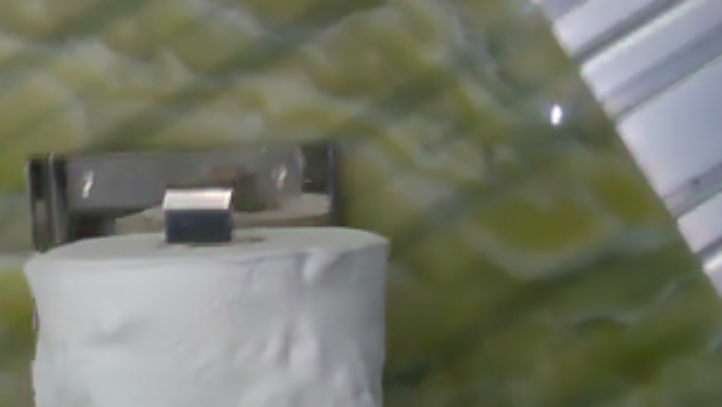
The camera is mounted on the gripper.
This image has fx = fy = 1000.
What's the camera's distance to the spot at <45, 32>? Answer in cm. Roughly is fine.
It's about 33 cm away.

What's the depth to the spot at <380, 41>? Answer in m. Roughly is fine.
About 0.34 m from the camera.

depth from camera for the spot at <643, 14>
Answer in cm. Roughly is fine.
It's 35 cm away.

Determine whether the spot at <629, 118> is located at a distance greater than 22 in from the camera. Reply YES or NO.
NO

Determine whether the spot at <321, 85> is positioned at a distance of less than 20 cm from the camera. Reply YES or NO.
NO

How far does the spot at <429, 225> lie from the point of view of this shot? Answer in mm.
The depth is 345 mm.

